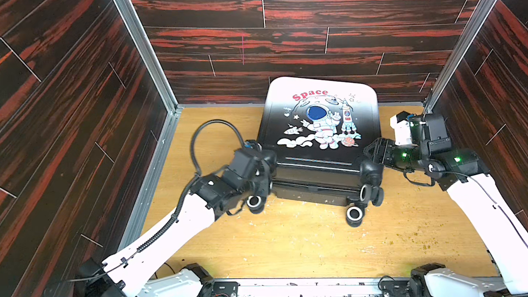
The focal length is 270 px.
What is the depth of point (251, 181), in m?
0.602
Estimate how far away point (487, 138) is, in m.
0.889
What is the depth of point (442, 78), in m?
1.119
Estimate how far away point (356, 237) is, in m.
0.861
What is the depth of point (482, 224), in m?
0.455
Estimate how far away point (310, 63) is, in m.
1.069
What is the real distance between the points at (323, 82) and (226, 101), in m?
0.490
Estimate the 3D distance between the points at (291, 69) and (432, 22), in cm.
53.8
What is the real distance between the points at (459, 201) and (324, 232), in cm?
47.2
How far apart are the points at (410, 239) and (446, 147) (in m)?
0.440
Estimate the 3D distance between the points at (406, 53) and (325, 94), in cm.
39.0
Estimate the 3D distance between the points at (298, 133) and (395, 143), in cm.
29.2
